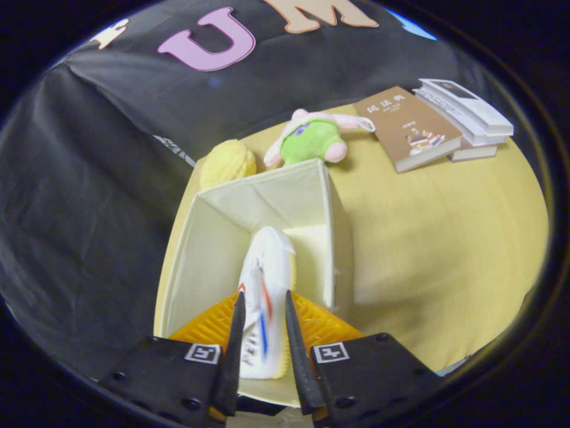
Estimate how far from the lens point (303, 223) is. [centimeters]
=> 35 cm
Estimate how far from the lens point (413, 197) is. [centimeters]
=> 30 cm
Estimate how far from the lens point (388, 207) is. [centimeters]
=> 32 cm
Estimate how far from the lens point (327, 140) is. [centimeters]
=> 34 cm
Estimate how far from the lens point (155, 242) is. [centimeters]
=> 62 cm
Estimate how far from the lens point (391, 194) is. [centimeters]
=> 33 cm
